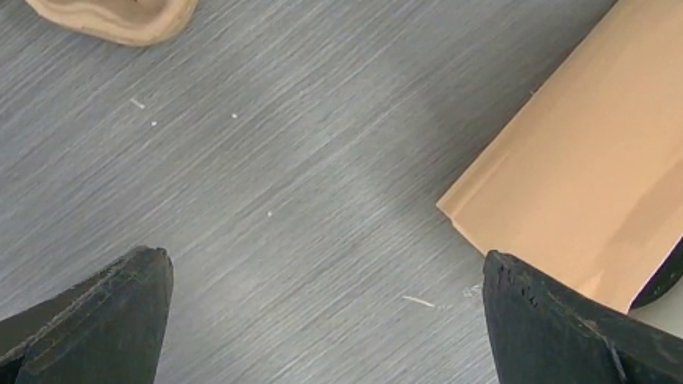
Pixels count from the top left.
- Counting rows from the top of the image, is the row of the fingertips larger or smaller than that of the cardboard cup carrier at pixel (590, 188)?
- Larger.
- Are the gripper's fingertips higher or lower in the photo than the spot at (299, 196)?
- Lower.
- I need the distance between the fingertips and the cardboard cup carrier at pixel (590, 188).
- About 14.9 cm.
